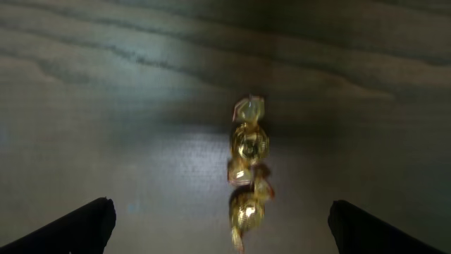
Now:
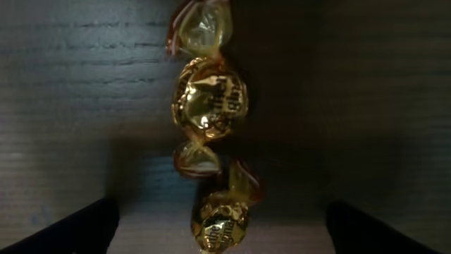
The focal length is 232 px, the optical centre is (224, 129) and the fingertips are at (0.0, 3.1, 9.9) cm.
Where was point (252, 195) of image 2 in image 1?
[267, 196]
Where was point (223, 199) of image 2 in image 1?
[250, 198]
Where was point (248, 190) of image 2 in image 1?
[265, 193]
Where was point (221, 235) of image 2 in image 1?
[249, 218]
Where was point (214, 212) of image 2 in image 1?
[245, 205]
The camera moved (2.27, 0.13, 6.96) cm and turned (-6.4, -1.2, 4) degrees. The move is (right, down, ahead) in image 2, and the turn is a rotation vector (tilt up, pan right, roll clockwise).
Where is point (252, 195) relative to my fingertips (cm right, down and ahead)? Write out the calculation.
Same point in image 1: (267, 196)
Lens distortion: small
Corrected for the turn = (267, 196) rotated by (6.4, 1.2, -4) degrees = (275, 166)
Parallax in y = 166 - 195 = -29 px
Pixels from centre = 166 - 129 = 37 px
Depth = (focal length * move down - pixels from centre * move ahead) / parallax = (232 * 0.13 - 37 * 6.96) / (-29) = (30.16 - 257.52) / (-29) = -227.36 / (-29) = 7.8 cm
Right of the camera = (x - centre x) * depth / focal length = (252 - 224) * 7.8 / 232 = 0.9 cm
Down from the camera = (y - centre y) * depth / focal length = (195 - 129) * 7.8 / 232 = 2.2 cm
From the fingertips = (right, down, depth) - fingertips = (0.9, 2.2, 7.8) - (0.0, 3.1, 9.9) = (0.9, -0.9, -2.1) cm
Between the fingers? maybe
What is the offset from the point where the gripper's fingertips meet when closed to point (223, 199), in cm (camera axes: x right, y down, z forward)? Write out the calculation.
Same point in image 1: (250, 198)
Lens distortion: small
Corrected for the turn = (250, 198) rotated by (6.4, 1.2, -4) degrees = (258, 169)
Parallax in x = 258 - 223 = 35 px
Pixels from centre = 258 - 224 = 34 px
Depth = (focal length * move right - pixels from centre * move ahead) / parallax = (232 * 2.27 - 34 * 6.96) / 35 = (526.64 - 236.64) / 35 = 290 / 35 = 8.3 cm
Right of the camera = (x - centre x) * depth / focal length = (223 - 224) * 8.3 / 232 = 0.0 cm
Down from the camera = (y - centre y) * depth / focal length = (199 - 129) * 8.3 / 232 = 2.5 cm
From the fingertips = (right, down, depth) - fingertips = (0.0, 2.5, 8.3) - (0.0, 3.1, 9.9) = (0.0, -0.6, -1.6) cm
Between the fingers? maybe
